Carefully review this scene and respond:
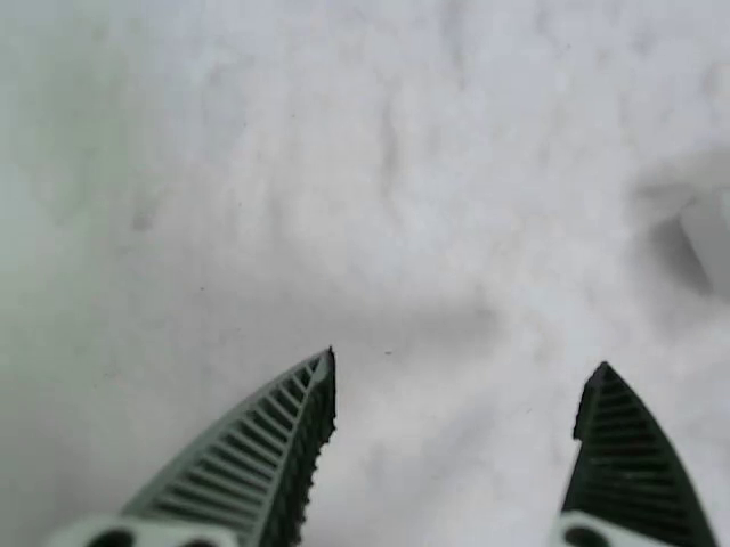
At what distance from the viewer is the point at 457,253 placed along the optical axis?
5.24 inches

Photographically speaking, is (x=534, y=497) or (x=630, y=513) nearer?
(x=630, y=513)

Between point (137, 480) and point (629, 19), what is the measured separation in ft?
0.58

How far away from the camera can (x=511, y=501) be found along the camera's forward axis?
13.9 cm

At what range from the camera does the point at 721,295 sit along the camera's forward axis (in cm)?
12.9

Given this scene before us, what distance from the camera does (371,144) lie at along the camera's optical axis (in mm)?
132

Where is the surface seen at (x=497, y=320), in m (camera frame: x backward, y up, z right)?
(-0.134, -0.014, 0.037)

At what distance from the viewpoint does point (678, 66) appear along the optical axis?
125mm

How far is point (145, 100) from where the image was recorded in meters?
0.14

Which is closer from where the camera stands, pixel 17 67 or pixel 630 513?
pixel 630 513

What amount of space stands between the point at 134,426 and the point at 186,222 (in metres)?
0.06

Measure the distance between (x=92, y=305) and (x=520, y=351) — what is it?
0.12 m

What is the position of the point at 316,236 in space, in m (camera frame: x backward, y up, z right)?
(-0.136, 0.008, -0.010)

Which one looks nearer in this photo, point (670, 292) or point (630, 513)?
point (630, 513)

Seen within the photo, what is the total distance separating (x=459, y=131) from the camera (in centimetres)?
13.0

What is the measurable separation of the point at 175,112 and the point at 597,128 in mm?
107

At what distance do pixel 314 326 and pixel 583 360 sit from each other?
7.0 cm

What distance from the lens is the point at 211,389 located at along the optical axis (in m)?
0.14

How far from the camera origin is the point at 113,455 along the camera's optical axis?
0.15m

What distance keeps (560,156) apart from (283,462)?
0.315 ft

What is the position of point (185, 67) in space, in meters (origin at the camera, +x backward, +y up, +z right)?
(-0.135, 0.052, -0.044)
